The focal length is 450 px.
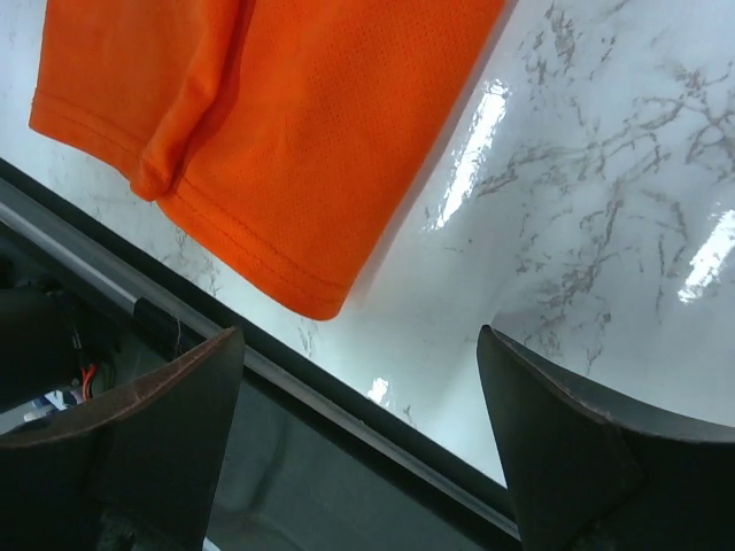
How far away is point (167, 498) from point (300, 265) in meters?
0.084

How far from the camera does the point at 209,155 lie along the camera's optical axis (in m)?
0.164

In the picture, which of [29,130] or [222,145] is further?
[29,130]

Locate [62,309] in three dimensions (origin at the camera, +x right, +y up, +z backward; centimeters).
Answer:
(-16.6, -1.8, -24.4)

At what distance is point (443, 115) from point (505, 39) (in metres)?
0.027

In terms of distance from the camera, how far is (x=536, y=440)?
0.325ft

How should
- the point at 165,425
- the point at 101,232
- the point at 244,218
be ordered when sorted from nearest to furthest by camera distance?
the point at 165,425 < the point at 244,218 < the point at 101,232

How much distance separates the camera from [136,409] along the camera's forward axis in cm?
8.2

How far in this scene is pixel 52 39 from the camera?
0.199 metres

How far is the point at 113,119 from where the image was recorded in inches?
7.54

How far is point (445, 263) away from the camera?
153 mm

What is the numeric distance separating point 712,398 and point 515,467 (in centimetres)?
6.3

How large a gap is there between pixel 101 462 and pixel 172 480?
1.14 inches

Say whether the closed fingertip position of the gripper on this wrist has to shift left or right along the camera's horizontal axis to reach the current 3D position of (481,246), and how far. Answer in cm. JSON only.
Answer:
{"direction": "right", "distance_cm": 4.0}

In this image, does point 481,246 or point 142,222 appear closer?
point 481,246

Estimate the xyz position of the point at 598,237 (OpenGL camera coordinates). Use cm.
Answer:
(6.8, 1.1, -12.9)

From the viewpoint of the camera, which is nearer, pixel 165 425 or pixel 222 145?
pixel 165 425

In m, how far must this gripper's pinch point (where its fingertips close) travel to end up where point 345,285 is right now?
0.021

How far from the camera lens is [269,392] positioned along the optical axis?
21.0cm

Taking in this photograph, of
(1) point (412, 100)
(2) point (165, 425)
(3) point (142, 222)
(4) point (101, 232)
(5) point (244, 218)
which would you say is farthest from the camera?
(4) point (101, 232)

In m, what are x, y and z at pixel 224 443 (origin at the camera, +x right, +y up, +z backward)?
(-0.040, -0.048, -0.128)

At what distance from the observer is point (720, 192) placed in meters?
0.113

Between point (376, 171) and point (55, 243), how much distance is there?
0.221m

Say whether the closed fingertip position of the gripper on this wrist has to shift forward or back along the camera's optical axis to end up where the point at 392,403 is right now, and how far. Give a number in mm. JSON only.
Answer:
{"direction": "forward", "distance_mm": 29}

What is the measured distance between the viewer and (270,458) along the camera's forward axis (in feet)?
0.711

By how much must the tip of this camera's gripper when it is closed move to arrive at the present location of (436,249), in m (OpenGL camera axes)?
(0.026, 0.030, -0.004)

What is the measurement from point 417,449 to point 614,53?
15.0 cm
